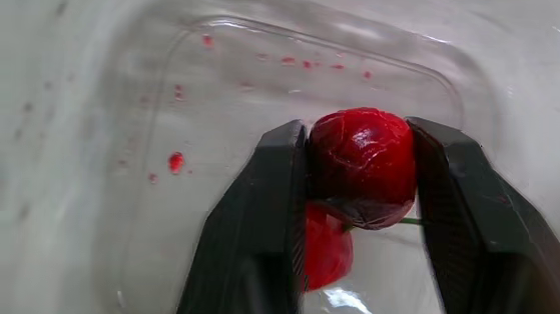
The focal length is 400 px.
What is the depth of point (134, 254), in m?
0.110
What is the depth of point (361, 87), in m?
0.126
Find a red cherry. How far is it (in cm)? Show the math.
Position in the image: (362, 154)
Edges: (361, 108), (364, 228)
Apparent span = √((364 - 361)² + (228 - 108)²) = 120 px
Real span ≈ 2.7 cm
Distance = focal length × real span / apparent span = 400 × 2.7 / 120 = 9.0 cm
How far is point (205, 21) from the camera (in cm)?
11.3
